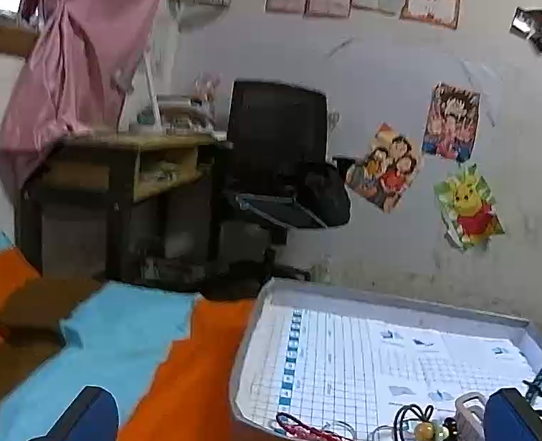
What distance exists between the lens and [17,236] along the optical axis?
1.122 metres

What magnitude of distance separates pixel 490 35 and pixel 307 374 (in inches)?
84.57

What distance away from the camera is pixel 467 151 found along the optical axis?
6.657ft

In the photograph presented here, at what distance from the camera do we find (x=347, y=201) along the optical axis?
1.729 meters

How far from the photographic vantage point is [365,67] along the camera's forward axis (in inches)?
80.07

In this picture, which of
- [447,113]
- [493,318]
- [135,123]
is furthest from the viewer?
[447,113]

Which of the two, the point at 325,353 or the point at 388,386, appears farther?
the point at 325,353

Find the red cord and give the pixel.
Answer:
(312,430)

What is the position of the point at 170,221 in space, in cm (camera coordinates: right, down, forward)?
(-53.3, 0.3, 230.9)

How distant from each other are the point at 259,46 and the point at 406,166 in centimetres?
94.4

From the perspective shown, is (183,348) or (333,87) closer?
(183,348)

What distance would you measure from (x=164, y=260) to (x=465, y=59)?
1839mm

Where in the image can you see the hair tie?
[420,430]

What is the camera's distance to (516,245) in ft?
6.776

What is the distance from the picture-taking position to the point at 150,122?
1627 mm

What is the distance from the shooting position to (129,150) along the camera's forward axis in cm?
103.9

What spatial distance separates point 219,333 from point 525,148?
79.24 inches

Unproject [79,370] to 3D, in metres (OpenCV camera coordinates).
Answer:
(-0.220, 0.163, 0.444)

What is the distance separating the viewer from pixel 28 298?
682 mm
